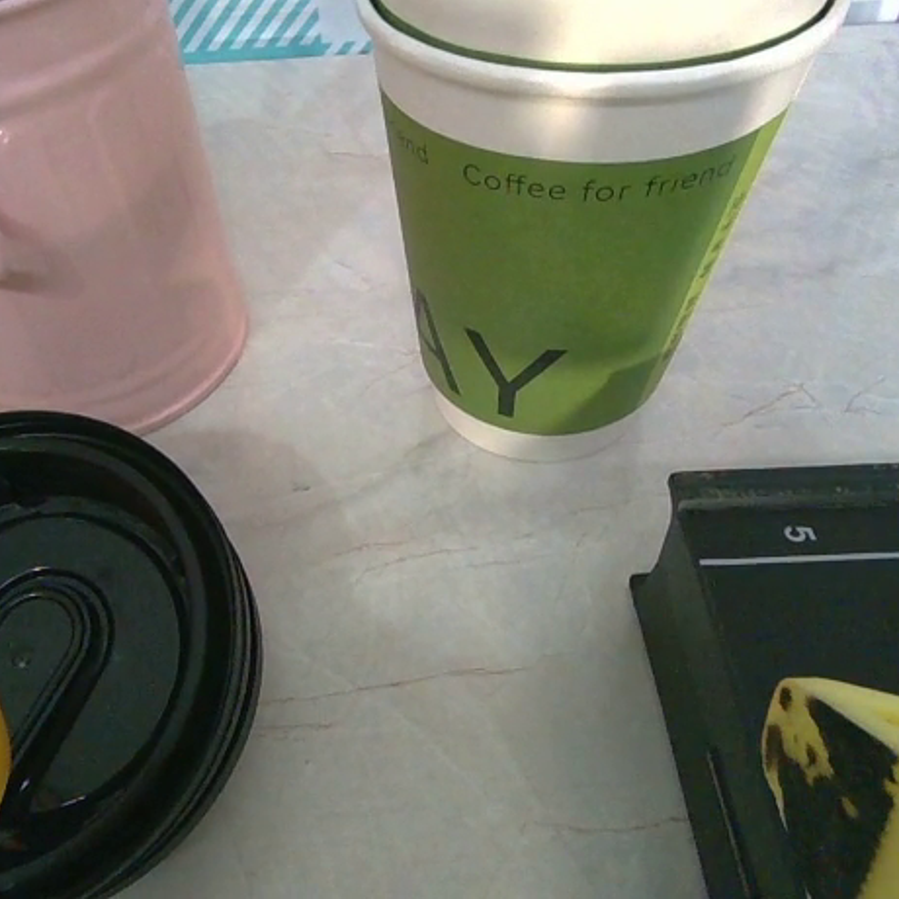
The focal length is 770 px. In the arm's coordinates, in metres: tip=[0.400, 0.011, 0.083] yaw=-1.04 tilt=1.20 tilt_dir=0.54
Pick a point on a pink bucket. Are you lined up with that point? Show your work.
Pink bucket: pixel (0, 155)
Going straight down, the gripper lands at: (400, 869)
Error right in the image ≈ -0.074 m
Error up in the image ≈ 0.106 m
Image right, in the arm's axes = (cos(yaw), sin(yaw)) = (cos(-1.04), sin(-1.04)) = (0.506, -0.862)
Image up, in the arm's axes = (-sin(yaw), cos(yaw)) = (0.862, 0.506)
Move = error right * image right + error up * image up = -0.074 * (0.506, -0.862) + 0.106 * (0.862, 0.506) = (0.054, 0.117) m
Target = tip + move = (0.400, 0.011) + (0.054, 0.117) = (0.454, 0.128) m
Distance to move = sqrt(0.054^2 + 0.117^2) = 0.129 m
Lined up (within 0.02 m)? 0.129 >= 0.02, so no
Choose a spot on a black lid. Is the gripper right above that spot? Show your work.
Black lid: pixel (32, 556)
Going straight down, the gripper lands at: (400, 869)
Error right in the image ≈ -0.075 m
Error up in the image ≈ 0.052 m
Image right, in the arm's axes = (cos(yaw), sin(yaw)) = (cos(-1.04), sin(-1.04)) = (0.506, -0.862)
Image up, in the arm's axes = (-sin(yaw), cos(yaw)) = (0.862, 0.506)
Move = error right * image right + error up * image up = -0.075 * (0.506, -0.862) + 0.052 * (0.862, 0.506) = (0.007, 0.091) m
Target = tip + move = (0.400, 0.011) + (0.007, 0.091) = (0.407, 0.102) m
Distance to move = sqrt(0.007^2 + 0.091^2) = 0.091 m
Lined up (within 0.02 m)? 0.091 >= 0.02, so no
